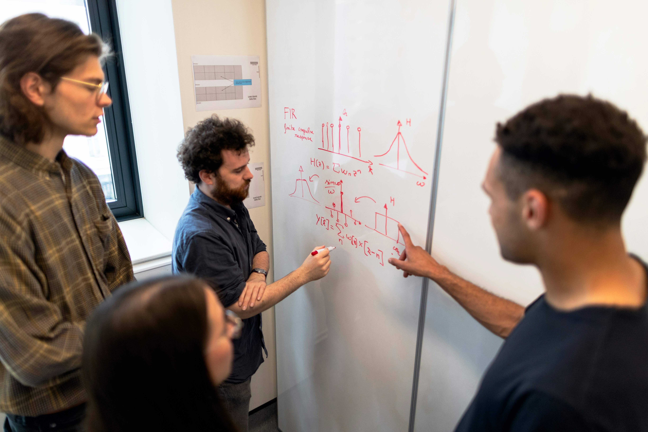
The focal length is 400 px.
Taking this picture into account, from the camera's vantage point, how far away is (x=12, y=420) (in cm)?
108

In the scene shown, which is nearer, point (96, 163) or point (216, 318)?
point (216, 318)

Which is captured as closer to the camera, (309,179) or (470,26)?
(470,26)

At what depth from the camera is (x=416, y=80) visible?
1085 millimetres

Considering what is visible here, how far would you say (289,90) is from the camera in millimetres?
1604

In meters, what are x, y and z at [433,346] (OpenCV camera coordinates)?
(0.34, 0.41, 1.25)

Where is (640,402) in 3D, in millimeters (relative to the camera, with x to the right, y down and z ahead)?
(436, 257, 554)

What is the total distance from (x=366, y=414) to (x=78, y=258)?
45.8 inches

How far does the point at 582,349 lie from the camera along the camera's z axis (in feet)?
1.78

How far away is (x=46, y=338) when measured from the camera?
3.11ft

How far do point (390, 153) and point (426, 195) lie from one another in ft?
0.56

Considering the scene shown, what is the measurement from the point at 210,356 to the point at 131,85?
176 centimetres

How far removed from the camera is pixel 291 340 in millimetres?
1965

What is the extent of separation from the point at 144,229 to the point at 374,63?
1.52 m

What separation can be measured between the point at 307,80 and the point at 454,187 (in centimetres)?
72

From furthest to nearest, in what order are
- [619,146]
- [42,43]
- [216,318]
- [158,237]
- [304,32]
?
[158,237] → [304,32] → [42,43] → [216,318] → [619,146]

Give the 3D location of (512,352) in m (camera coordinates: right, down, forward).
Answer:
(0.29, 0.21, 0.62)

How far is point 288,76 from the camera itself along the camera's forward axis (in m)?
1.60

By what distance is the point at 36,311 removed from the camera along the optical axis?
3.07 feet

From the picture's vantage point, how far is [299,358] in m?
1.92

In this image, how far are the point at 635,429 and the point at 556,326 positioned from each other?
162 mm

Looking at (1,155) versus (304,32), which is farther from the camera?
(304,32)

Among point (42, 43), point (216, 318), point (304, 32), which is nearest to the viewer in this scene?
point (216, 318)
